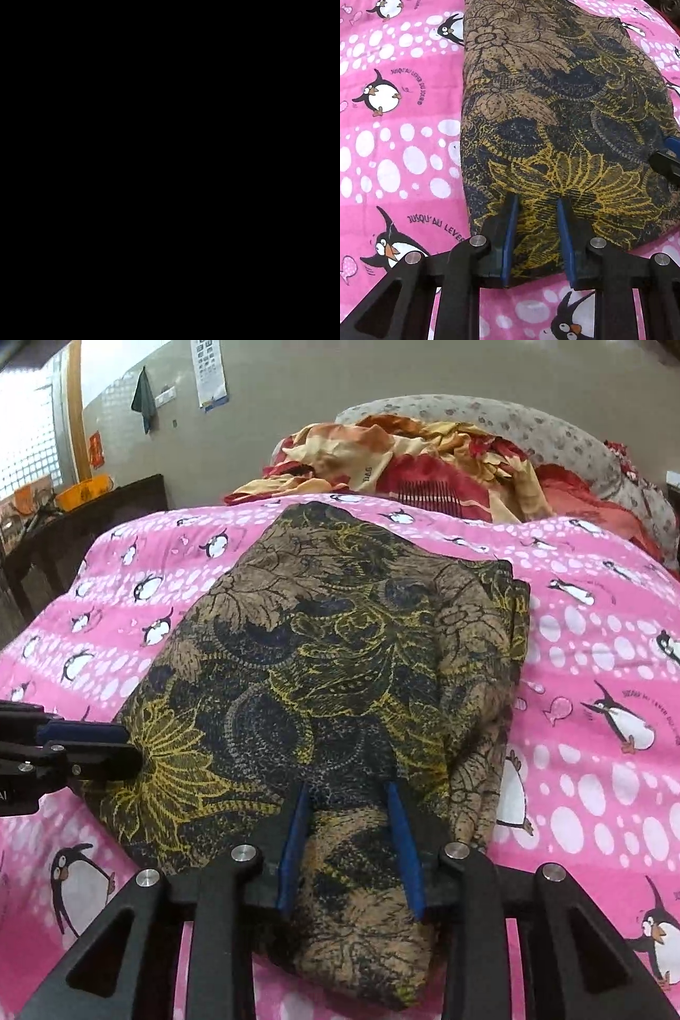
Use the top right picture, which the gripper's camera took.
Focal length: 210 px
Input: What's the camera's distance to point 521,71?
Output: around 14.7 centimeters
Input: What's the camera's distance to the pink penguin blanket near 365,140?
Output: around 14.2 centimeters
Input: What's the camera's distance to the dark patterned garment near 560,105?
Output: around 14.5 centimeters
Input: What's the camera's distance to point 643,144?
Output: around 15.2 centimeters
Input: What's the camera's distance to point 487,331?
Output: around 10.7 centimeters
